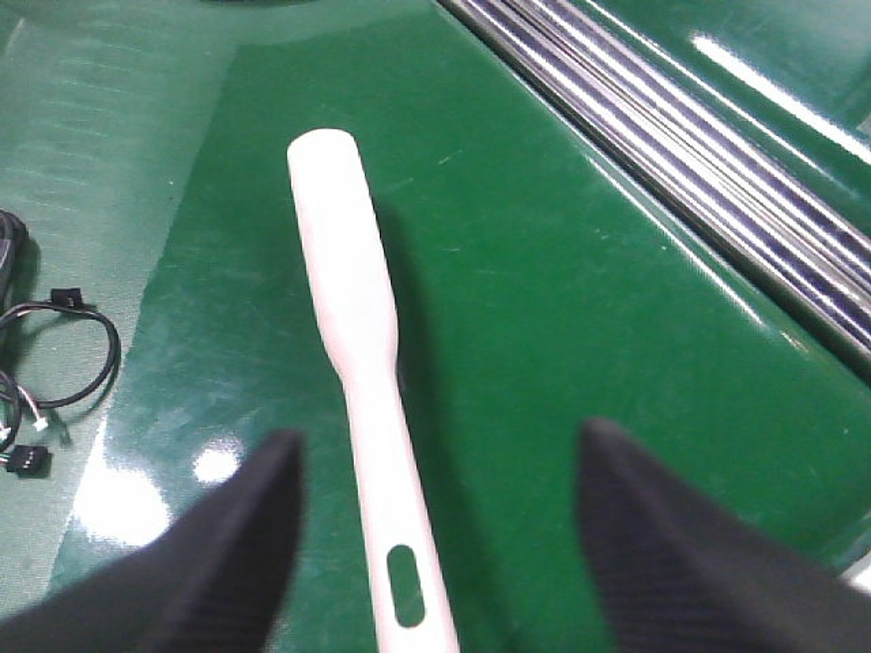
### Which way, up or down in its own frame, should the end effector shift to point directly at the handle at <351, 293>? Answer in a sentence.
In the gripper's frame, pointing straight at the handle at <351, 293> requires the gripper to move down.

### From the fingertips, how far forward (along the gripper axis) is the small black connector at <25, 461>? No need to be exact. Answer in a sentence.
Along the gripper's pointing direction, the small black connector at <25, 461> lies ahead of the fingertips by 17 cm.

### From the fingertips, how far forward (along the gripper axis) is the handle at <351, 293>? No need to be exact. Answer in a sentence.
Along the gripper's pointing direction, the handle at <351, 293> lies ahead of the fingertips by 20 cm.

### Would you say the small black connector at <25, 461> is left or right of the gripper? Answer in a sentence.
With respect to the fingers, the small black connector at <25, 461> is located on the left.

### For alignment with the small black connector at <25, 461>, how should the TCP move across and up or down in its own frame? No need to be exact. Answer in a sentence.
To line the gripper up with the small black connector at <25, 461> in its own frame, it should move 20 cm to the left and 11 cm down.

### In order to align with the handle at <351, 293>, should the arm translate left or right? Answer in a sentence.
To grasp the handle at <351, 293>, the jaws have to slide left.

